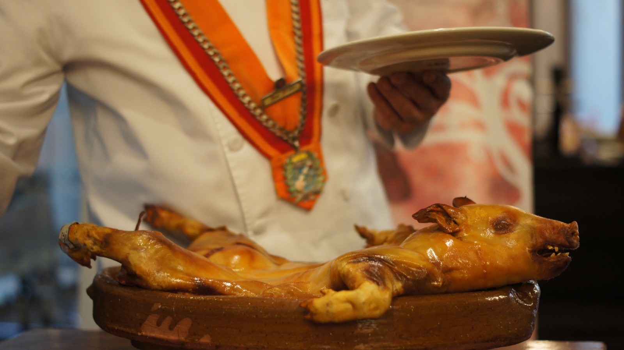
How far away does point column 128, row 253 sit from the point where this was shot? Use metres. A rough figure will do.
Answer:
0.86
Depth estimate for point column 139, row 95, please. Use metres. A rough figure will do.
Answer:
1.20
How far is the white ceramic plate at column 436, row 49 from me, looking through this camera? Use metres. A rough figure will do.
Answer:
0.96
Who's farther from the camera here, the glazed earthenware platter at column 299, row 332 or point column 88, row 59?
Answer:
point column 88, row 59
what depth is point column 354, row 142 at
Use metres. A rough figure will do.
Answer:
1.37
Measure the straight-line distance from the white ceramic plate at column 436, row 49 to the glazed earthenware platter at column 299, row 332. Use metres. A rough figure will do.
Answer:
0.37
